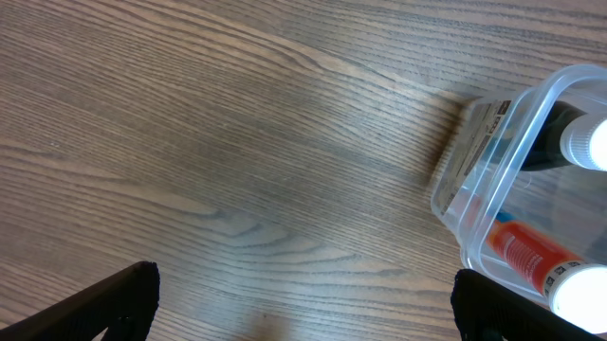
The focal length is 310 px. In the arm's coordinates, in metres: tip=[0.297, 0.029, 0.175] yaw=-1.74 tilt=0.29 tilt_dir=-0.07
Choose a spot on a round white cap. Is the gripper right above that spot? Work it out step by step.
Round white cap: pixel (584, 134)
Where the gripper would land: (308, 174)
Offset right in the picture ≈ 0.142 m
Offset up in the picture ≈ 0.042 m
Picture right, in the arm's axes = (cos(yaw), sin(yaw)) = (cos(-1.74), sin(-1.74)) = (-0.168, -0.986)
Picture up, in the arm's axes = (-sin(yaw), cos(yaw)) = (0.986, -0.168)
Move = offset right × picture right + offset up × picture up = 0.142 × (-0.168, -0.986) + 0.042 × (0.986, -0.168) = (0.018, -0.147) m
New position = tip + move = (0.297, 0.029) + (0.018, -0.147) = (0.315, -0.118) m
Length of the move = √(0.018² + (-0.147)²) = 0.148 m
Lined up (within 0.02 m)? 0.148 ≥ 0.02, so no
